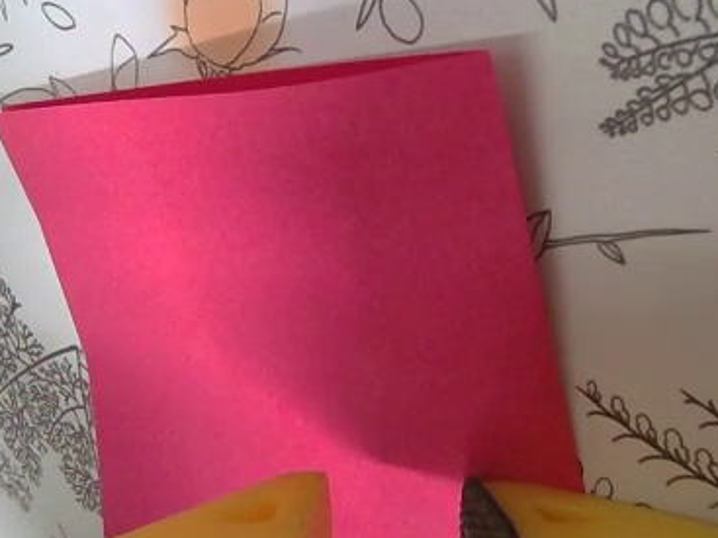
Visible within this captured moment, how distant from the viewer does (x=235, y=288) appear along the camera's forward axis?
4.02 inches

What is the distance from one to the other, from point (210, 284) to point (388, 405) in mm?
30

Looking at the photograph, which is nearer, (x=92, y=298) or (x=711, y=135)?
(x=711, y=135)

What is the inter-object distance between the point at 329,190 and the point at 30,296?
8.7 centimetres

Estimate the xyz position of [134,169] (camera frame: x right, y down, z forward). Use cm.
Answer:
(-3.1, -1.4, 10.6)

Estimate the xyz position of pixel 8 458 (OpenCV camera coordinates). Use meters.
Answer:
(-0.083, 0.045, 0.190)

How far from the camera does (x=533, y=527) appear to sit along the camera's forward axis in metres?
0.075

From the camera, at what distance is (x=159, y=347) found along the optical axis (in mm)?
121

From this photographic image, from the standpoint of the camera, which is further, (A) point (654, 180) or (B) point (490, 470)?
(B) point (490, 470)

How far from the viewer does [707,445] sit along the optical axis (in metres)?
0.071

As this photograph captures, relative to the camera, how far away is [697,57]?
0.057 metres

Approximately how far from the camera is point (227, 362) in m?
0.111

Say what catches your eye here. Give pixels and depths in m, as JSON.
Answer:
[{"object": "paper", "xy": [284, 270], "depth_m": 0.095}]

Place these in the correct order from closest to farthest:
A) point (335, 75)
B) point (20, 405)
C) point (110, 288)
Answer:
point (335, 75), point (110, 288), point (20, 405)

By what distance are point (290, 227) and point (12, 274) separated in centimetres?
8.2

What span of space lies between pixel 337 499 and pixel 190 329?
32 millimetres

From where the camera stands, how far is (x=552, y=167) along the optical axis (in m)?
0.069

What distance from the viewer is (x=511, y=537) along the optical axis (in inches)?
2.99
